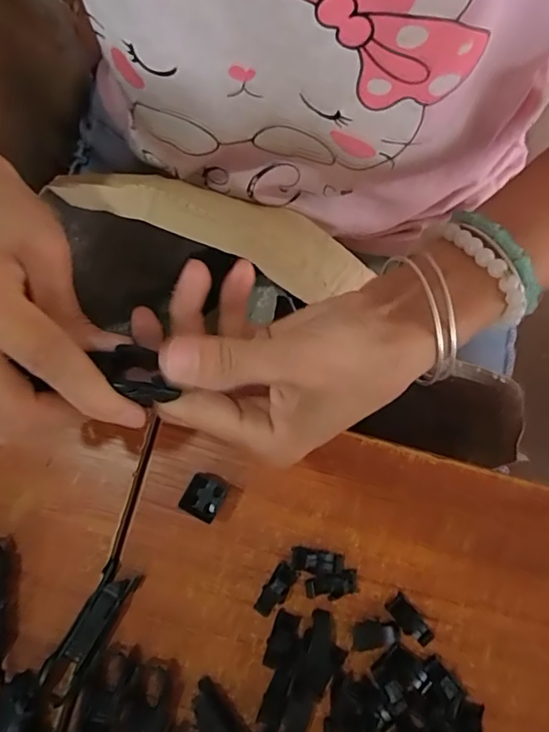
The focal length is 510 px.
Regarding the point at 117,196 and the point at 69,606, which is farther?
the point at 117,196

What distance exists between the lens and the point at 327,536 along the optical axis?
0.897 feet

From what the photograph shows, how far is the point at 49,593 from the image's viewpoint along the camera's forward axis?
27.1 centimetres

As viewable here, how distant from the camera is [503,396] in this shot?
325mm

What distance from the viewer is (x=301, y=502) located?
0.28 metres

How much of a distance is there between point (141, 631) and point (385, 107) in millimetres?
275

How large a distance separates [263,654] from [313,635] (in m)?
0.03

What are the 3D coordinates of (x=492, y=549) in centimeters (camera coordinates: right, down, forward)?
(11.5, 9.6, 27.0)

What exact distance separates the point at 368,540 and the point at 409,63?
21.9cm

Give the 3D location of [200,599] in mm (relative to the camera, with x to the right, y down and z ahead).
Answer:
(-39, 122, 268)

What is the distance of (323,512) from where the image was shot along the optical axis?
0.28 meters

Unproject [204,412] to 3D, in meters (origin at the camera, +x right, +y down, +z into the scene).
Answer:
(-0.028, 0.018, 0.204)

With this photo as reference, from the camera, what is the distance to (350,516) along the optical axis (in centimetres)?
27.4

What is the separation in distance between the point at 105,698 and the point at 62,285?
206 mm

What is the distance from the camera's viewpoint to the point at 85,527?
0.903 feet

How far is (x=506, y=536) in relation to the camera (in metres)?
0.27

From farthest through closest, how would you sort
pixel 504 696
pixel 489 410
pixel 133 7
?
pixel 489 410 → pixel 504 696 → pixel 133 7

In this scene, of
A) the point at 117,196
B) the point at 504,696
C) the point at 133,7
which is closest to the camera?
the point at 133,7

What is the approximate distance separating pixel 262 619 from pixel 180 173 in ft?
0.86

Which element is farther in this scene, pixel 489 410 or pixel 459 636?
pixel 489 410

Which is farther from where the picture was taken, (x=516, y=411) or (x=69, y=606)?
(x=516, y=411)

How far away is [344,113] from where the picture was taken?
0.729 feet
